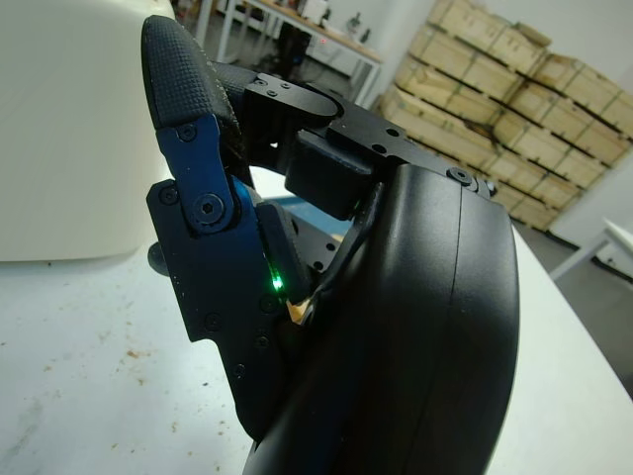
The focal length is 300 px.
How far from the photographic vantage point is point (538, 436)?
266 mm

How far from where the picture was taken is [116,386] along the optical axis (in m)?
0.17

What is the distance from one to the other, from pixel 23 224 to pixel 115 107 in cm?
8.9

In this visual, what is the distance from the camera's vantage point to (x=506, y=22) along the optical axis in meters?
2.44

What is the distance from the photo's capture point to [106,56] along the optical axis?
13.1 centimetres

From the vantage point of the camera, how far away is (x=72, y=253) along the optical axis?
0.20 metres

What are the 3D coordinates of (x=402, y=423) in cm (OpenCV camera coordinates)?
(1.7, 3.4, 5.3)

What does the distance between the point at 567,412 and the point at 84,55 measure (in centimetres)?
48.7

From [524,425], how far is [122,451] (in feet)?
1.07

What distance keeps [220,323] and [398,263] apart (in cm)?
4.5

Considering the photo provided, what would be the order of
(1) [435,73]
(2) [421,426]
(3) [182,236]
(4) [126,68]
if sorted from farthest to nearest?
(1) [435,73] → (4) [126,68] → (3) [182,236] → (2) [421,426]

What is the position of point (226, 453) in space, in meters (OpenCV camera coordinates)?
(-0.046, 0.122, 0.164)

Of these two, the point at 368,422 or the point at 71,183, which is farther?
the point at 71,183

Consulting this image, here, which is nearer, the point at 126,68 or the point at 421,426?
the point at 421,426

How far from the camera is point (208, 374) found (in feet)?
0.63

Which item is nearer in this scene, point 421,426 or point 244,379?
point 421,426

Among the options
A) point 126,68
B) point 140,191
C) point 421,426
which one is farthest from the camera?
point 140,191

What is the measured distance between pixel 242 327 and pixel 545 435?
0.35 m

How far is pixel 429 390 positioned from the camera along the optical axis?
0.05 m

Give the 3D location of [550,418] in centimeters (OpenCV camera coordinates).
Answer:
(24.1, 18.3, 29.0)

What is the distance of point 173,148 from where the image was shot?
0.07 metres

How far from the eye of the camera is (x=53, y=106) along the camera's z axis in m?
0.13

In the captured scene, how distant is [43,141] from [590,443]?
50.6 centimetres
